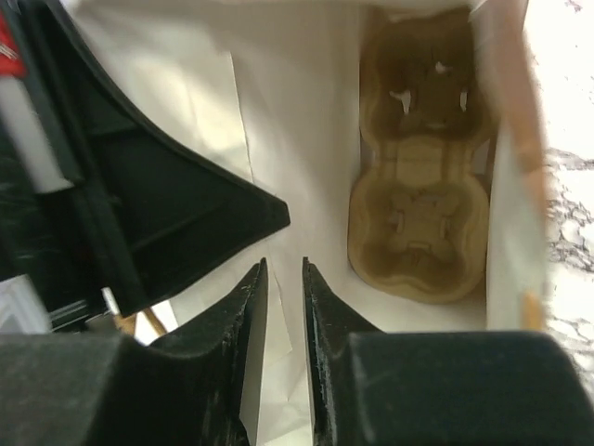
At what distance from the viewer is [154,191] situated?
0.420 feet

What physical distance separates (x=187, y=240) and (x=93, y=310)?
0.042 m

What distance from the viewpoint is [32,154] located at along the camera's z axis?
0.301 feet

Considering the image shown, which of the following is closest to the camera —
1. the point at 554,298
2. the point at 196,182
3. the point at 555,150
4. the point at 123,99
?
the point at 123,99

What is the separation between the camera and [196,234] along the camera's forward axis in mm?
143

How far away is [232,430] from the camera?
0.079 m

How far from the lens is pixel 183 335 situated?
0.079 metres

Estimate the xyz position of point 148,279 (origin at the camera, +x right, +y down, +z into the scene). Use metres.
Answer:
(-0.053, 0.019, 0.128)

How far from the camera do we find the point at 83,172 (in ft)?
0.342

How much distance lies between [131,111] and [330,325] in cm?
9.2

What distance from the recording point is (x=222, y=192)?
0.148 m

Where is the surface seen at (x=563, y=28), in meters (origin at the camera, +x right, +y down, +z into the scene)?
(0.284, -0.211, 0.388)

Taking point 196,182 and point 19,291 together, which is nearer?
point 19,291

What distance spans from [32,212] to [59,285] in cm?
2.2

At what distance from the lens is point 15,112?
0.289 feet

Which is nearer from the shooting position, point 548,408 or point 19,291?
point 548,408

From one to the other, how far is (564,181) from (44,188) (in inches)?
16.05

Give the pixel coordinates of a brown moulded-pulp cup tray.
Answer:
[423,223]
